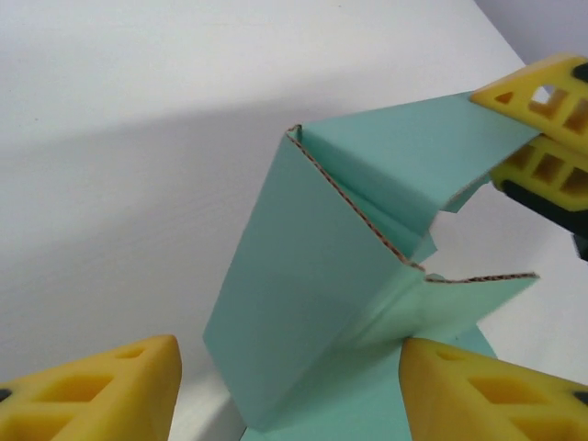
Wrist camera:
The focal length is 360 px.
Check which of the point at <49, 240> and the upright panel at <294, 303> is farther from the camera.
the point at <49, 240>
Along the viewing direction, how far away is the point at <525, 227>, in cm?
36.8 cm
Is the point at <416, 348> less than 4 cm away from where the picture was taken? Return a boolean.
false
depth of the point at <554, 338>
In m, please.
0.310 m
